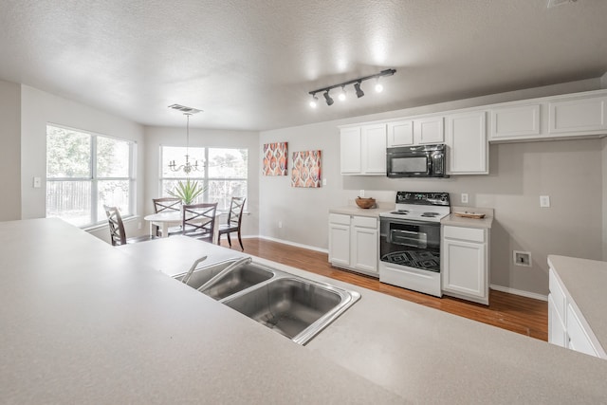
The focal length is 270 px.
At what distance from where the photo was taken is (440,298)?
9.52 feet

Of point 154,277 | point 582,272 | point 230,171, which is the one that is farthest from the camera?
point 230,171

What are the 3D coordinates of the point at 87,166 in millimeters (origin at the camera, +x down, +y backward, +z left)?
(-534, -3957, 3197)

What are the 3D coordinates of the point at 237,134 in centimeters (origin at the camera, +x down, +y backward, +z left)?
(-141, -552, 136)

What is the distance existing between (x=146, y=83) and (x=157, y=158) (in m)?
2.55

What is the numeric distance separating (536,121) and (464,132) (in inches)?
24.1

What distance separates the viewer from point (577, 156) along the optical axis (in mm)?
2695

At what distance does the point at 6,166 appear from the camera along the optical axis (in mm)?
2826

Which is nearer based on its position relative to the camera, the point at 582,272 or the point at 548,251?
the point at 582,272

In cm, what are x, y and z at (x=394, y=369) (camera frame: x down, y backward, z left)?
(41, -65, -22)

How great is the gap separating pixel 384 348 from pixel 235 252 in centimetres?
114

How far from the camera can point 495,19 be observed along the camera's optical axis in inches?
66.9

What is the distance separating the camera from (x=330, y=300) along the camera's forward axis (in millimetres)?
1161

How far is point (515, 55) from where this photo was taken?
2.16 m

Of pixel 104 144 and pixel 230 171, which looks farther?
pixel 230 171

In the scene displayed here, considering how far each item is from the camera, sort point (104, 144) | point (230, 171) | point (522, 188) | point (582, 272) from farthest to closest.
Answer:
point (230, 171), point (104, 144), point (522, 188), point (582, 272)

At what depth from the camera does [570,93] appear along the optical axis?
260 centimetres

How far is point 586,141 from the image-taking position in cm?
266

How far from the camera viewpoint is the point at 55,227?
5.23 ft

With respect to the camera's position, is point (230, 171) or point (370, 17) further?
point (230, 171)

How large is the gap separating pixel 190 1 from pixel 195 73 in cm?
109

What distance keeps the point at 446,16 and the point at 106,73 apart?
9.68 ft

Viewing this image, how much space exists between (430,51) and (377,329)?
2191mm
